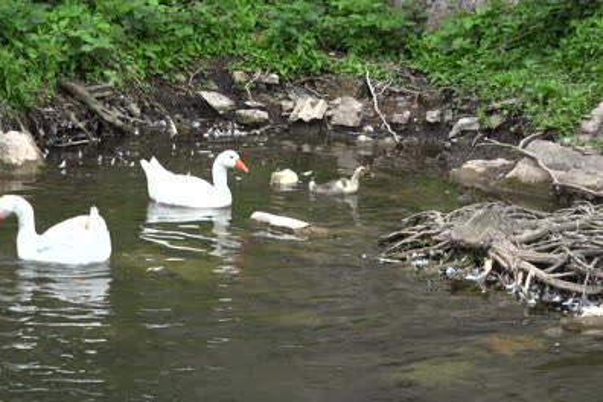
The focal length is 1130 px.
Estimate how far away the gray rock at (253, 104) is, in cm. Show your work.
Endpoints: (243, 102), (266, 105)
Real size ~ 38.0 cm
Size in the image = sqrt((266 - 243)**2 + (105 - 102)**2) = 23 px
Depth = focal length * real size / size in the image = 1130 * 38.0 / 23 = 1867.0 cm
